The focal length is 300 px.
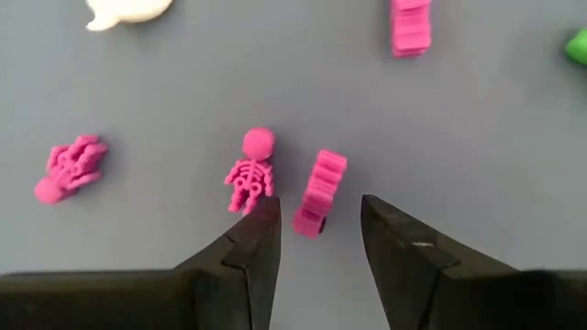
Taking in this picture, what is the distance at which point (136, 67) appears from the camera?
0.410 ft

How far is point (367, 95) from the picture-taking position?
0.114m

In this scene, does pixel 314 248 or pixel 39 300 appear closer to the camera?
pixel 39 300

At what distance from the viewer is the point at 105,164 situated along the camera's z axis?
134mm

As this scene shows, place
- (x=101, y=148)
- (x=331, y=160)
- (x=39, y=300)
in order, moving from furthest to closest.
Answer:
(x=101, y=148) → (x=331, y=160) → (x=39, y=300)

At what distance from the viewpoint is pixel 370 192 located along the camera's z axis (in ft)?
0.391

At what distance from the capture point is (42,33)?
0.129 meters

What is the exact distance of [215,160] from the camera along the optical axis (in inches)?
4.97

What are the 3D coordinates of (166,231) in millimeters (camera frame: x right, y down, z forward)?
(-57, 30, 134)

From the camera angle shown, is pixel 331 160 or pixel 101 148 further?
pixel 101 148

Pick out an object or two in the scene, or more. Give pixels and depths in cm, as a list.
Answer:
- pink skeleton (248, 174): 11.5 cm
- magenta ridged trinket (319, 192): 10.7 cm

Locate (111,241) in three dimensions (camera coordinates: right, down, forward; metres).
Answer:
(-0.084, 0.035, 0.139)

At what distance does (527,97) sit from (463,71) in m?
0.024

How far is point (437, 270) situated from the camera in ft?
0.198

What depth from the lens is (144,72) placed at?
12.5 cm

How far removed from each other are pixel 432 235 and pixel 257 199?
65mm

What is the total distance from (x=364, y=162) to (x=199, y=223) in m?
0.075

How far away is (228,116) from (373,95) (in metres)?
0.058
